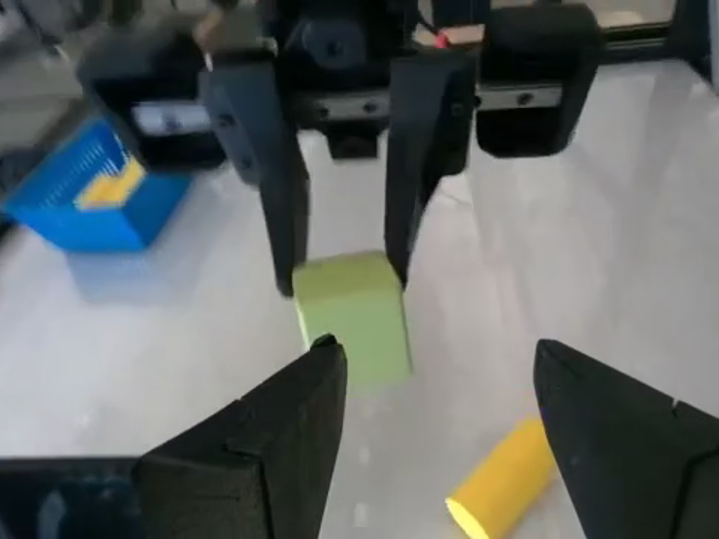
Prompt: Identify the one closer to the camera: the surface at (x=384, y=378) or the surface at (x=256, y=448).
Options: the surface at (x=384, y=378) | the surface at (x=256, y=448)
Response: the surface at (x=256, y=448)

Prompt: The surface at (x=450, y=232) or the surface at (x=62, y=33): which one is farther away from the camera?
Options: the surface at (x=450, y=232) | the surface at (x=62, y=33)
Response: the surface at (x=62, y=33)

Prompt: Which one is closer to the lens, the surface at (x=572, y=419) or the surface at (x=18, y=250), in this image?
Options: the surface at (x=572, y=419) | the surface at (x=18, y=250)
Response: the surface at (x=572, y=419)

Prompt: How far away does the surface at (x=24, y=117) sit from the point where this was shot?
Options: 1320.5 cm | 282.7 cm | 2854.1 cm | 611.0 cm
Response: 282.7 cm

